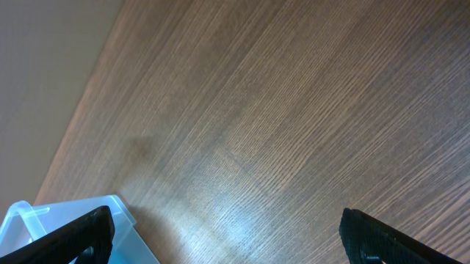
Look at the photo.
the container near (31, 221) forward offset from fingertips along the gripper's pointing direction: 0.140 m.
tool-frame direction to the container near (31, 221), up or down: Down.
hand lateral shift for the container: 0.243 m left.
